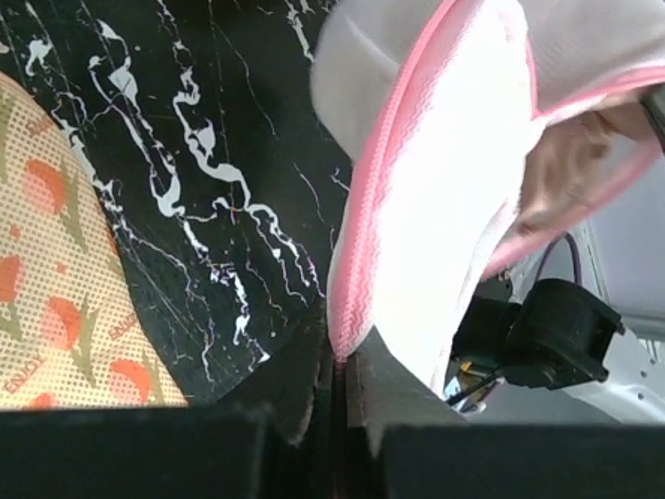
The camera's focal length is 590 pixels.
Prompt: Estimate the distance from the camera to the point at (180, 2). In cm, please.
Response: 37cm.

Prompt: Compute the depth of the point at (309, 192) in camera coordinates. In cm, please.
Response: 45cm.

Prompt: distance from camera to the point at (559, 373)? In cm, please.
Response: 47cm.

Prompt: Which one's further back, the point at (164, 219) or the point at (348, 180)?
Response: The point at (348, 180).

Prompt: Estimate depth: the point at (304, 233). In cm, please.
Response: 45cm.

